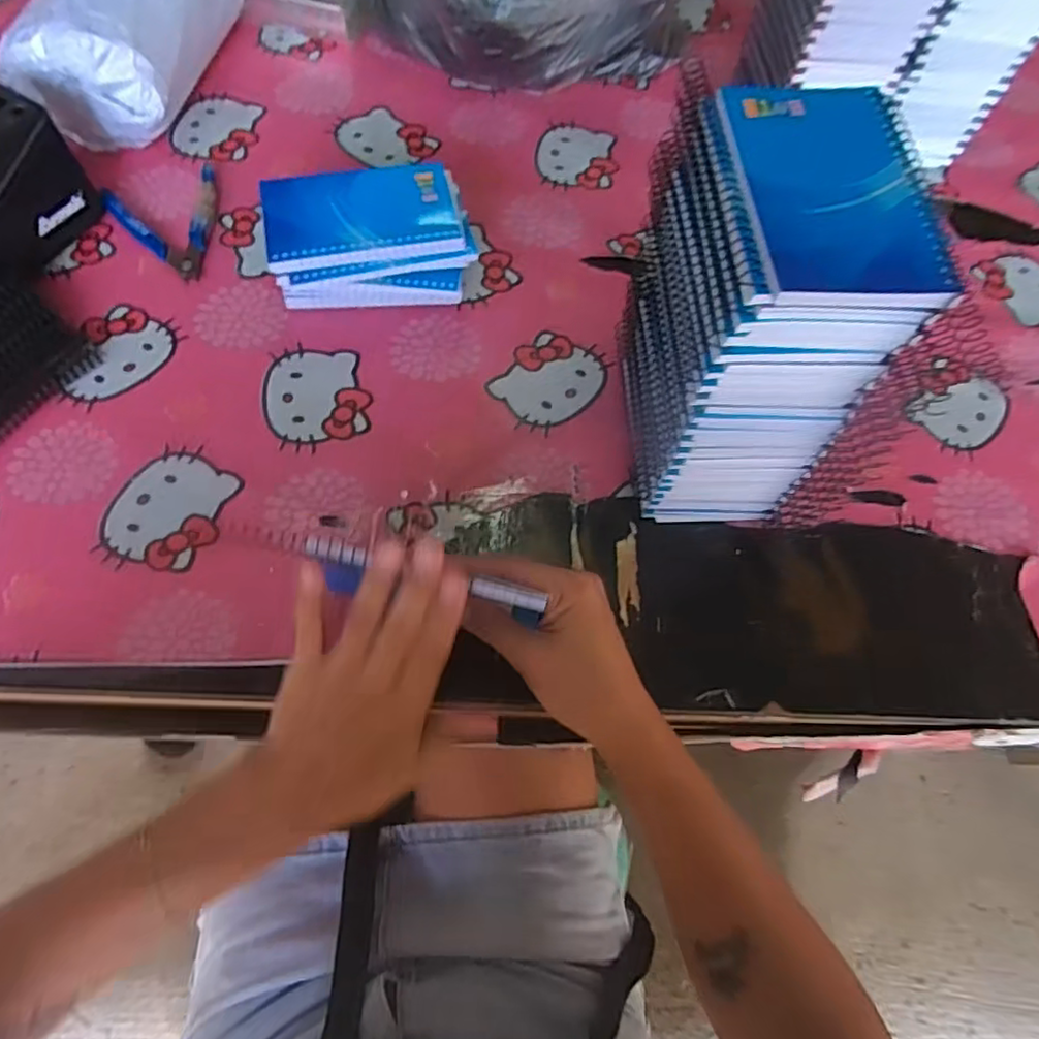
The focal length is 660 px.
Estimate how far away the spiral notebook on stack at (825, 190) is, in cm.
30.1
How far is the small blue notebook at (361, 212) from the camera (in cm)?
46.9
